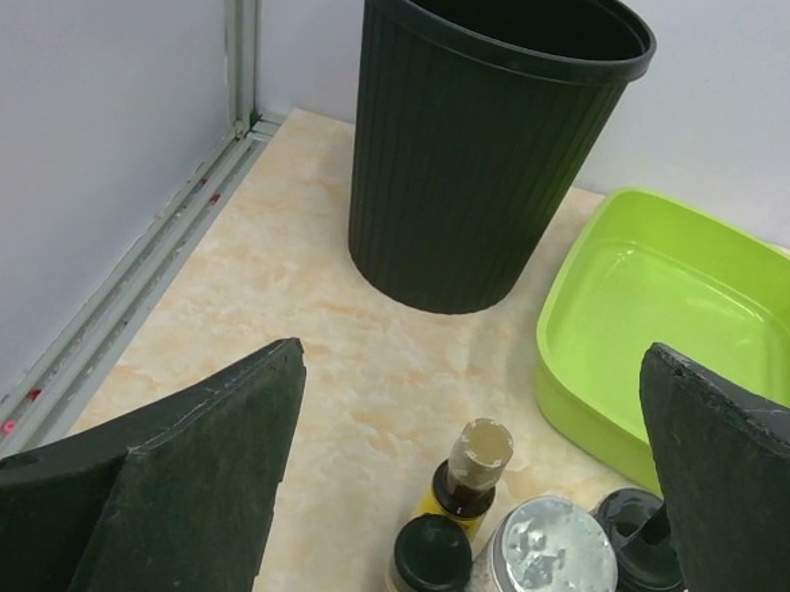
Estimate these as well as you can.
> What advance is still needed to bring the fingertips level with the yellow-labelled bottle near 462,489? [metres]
0.031 m.
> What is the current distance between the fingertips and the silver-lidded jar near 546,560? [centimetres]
About 15.8 cm from the silver-lidded jar near 546,560.
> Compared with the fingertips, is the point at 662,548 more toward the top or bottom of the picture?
The point at 662,548 is nearer the bottom of the picture than the fingertips.
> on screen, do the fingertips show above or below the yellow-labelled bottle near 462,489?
The fingertips appear above the yellow-labelled bottle near 462,489 in the photo.
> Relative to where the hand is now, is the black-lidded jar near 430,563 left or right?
For the black-lidded jar near 430,563, it's left.
